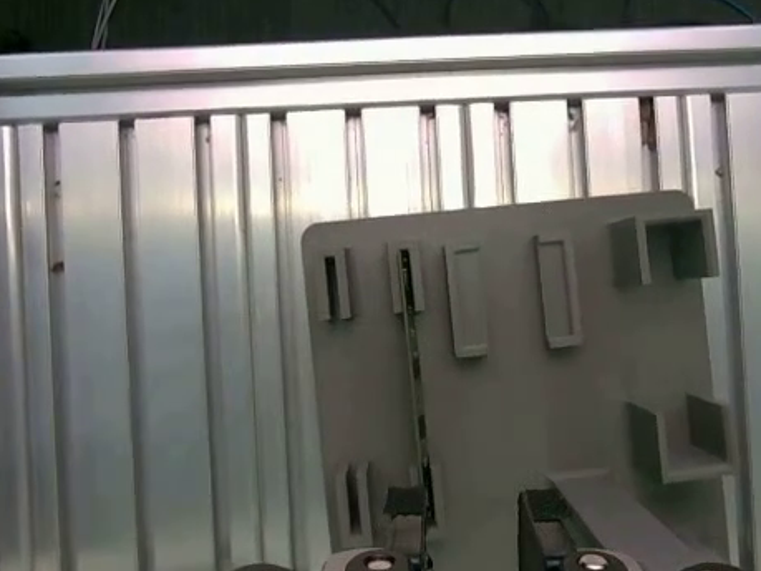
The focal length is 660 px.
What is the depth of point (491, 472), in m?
0.338
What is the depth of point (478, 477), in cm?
33.8
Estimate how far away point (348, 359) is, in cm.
33.7
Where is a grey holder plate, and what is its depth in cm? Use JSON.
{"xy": [561, 326], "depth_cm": 33.4}
